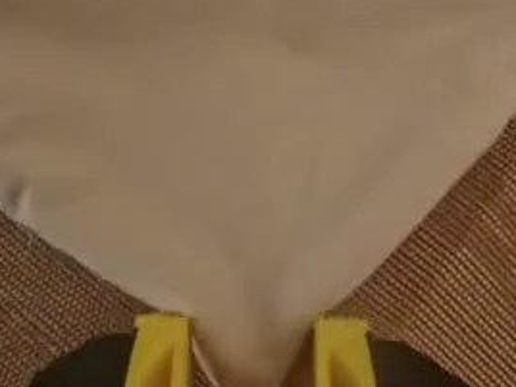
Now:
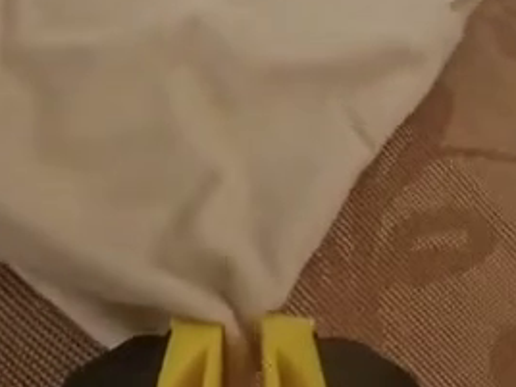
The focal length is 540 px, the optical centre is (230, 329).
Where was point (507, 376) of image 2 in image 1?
out of view
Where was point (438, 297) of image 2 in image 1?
out of view
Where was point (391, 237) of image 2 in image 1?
out of view
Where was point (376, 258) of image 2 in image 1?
out of view
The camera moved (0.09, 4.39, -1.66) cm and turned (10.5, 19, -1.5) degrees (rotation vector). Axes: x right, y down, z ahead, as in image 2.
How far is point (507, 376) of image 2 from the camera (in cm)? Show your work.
Same point in image 1: out of view, so can't triangulate
Depth by eye: about 28.0 cm
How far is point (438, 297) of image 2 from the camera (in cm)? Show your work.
Same point in image 1: out of view, so can't triangulate
Depth by eye: about 27.7 cm
